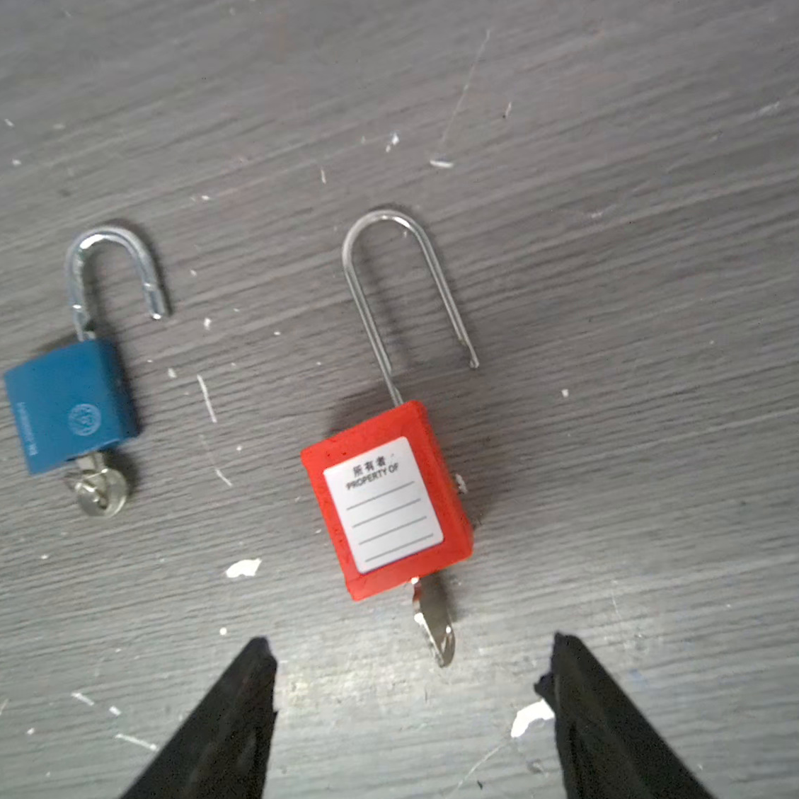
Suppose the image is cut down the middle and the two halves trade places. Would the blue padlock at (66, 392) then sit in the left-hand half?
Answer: no
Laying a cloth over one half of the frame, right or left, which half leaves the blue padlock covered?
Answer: left
